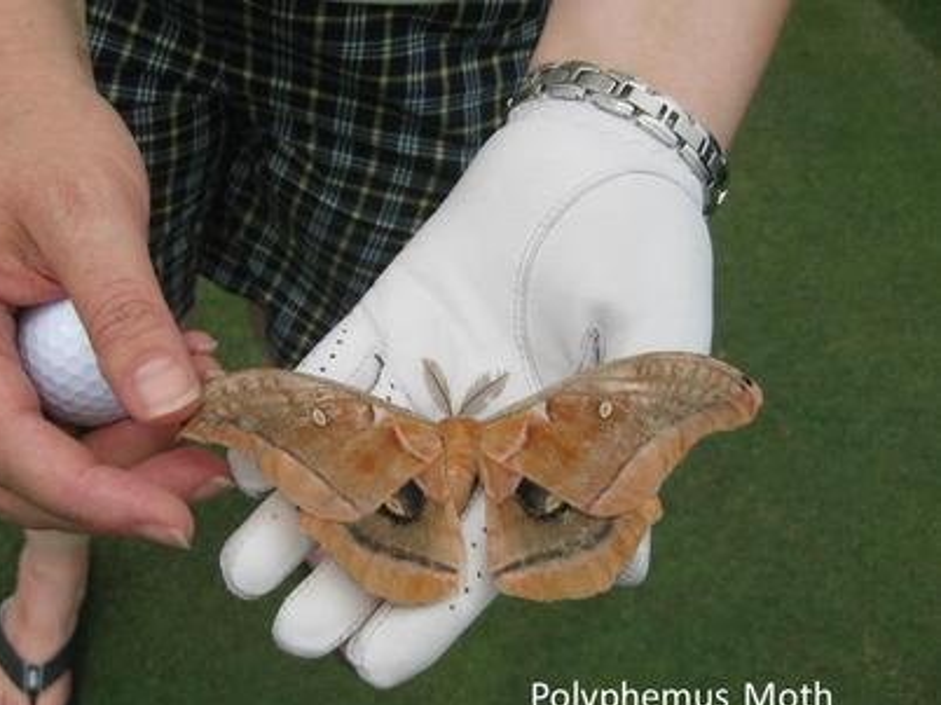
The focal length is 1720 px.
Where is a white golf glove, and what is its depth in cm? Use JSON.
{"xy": [483, 310], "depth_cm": 48.3}
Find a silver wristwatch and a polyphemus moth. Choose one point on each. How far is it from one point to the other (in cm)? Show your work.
Silver wristwatch: at (637, 113), depth ≈ 47.8 cm
Polyphemus moth: at (516, 457), depth ≈ 43.4 cm
Offset across the image ≈ 10.1 cm
Depth offset = 47.8 − 43.4 = 4.4 cm
Distance = √(offset across the image² + depth offset²) = √(10.1² + 4.4²) = 11.0 cm
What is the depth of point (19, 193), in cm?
41.8
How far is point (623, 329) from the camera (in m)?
0.45
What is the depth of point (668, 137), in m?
0.48
